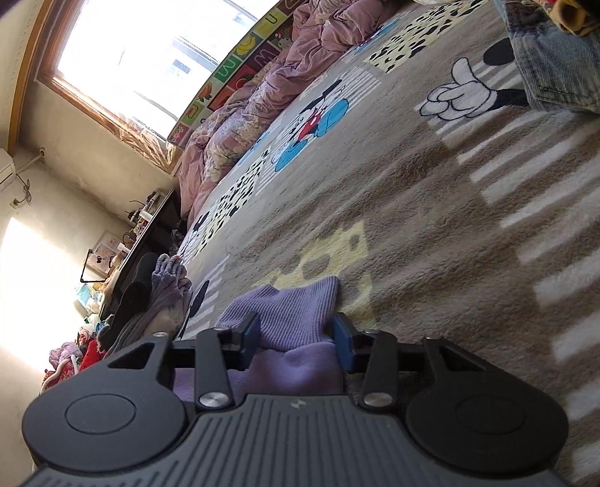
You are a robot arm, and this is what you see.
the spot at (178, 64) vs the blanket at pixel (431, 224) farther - The spot at (178, 64).
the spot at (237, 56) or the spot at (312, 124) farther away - The spot at (237, 56).
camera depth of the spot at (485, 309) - 9.4cm.
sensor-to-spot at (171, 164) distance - 173.0cm.
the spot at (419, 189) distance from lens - 16.9cm.
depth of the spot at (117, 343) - 42.2cm.
